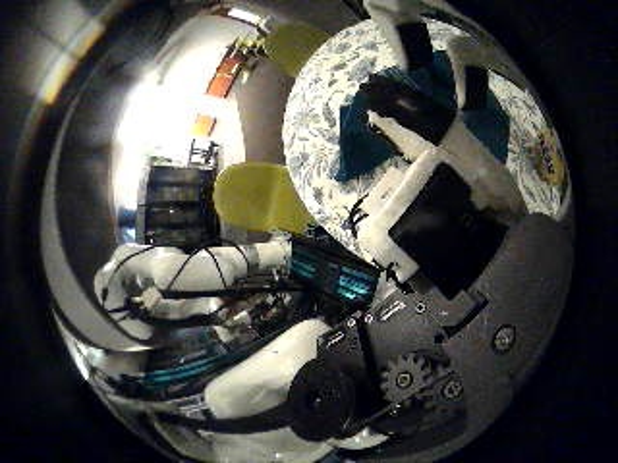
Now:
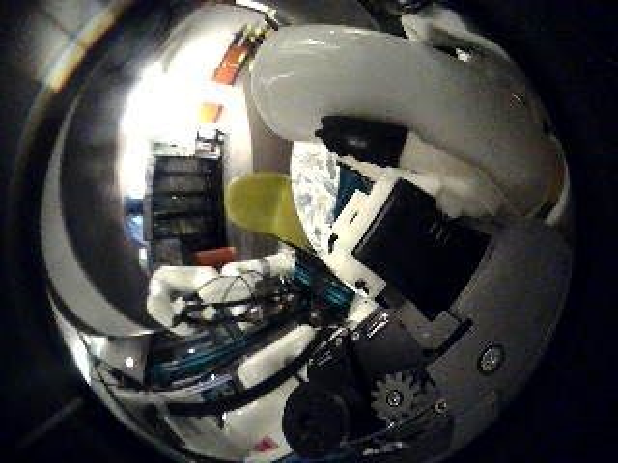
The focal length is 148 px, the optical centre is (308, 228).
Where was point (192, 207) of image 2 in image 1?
[187, 220]
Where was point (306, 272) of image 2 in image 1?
[307, 263]
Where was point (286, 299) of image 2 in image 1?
[283, 302]
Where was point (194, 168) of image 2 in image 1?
[188, 179]
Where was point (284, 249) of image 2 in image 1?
[278, 237]
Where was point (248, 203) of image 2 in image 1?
[238, 195]
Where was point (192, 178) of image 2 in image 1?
[186, 189]
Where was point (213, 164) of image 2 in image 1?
[207, 176]
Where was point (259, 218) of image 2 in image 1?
[251, 213]
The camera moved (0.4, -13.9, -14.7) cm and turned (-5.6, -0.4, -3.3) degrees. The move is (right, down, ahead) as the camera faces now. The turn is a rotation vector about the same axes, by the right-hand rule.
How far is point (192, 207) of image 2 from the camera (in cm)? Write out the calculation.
Match in image 1: (187, 220)
Lens distortion: too large to triangulate
Estimated depth ≈ 274.8 cm
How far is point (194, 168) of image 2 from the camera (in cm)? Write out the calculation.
Match in image 1: (188, 179)
Lens distortion: too large to triangulate
Estimated depth ≈ 269.5 cm
